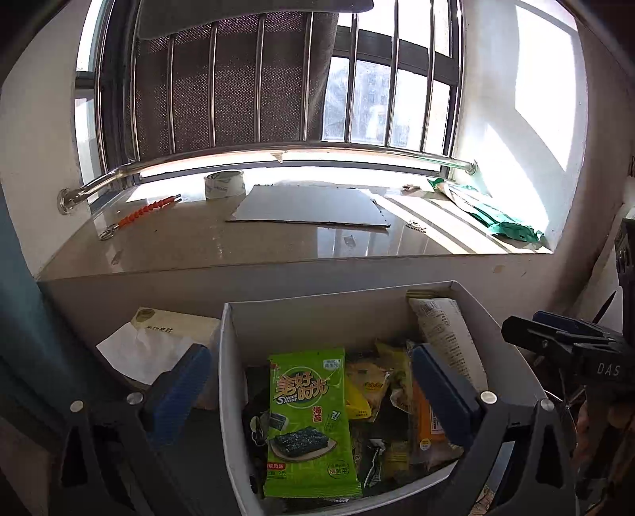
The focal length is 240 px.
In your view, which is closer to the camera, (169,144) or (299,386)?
(299,386)

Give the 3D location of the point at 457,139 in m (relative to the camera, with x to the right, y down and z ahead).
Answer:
(0.561, -0.525, 0.715)

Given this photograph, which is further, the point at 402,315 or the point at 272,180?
the point at 272,180

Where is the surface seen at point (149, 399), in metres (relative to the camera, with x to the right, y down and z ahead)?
(-0.056, 0.043, 0.062)

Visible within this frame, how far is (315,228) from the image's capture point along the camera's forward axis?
38.1cm

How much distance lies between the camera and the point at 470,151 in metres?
0.68

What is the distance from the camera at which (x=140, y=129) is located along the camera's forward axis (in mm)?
486

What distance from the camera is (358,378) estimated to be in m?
0.26

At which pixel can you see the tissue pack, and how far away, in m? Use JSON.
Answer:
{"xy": [159, 337], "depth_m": 0.234}

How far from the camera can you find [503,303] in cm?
46.2

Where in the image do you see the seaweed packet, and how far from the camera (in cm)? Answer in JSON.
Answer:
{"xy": [310, 429], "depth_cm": 18.1}

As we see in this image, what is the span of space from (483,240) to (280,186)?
466 mm

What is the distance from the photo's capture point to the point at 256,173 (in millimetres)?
677

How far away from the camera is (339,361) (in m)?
0.23

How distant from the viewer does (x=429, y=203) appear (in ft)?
1.77

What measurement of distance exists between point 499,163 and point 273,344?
840 mm

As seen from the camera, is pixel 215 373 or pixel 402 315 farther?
pixel 402 315

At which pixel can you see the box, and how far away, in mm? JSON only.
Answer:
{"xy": [234, 417], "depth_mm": 170}

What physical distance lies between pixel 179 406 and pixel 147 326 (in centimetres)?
23.2

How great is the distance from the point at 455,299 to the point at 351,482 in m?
0.25
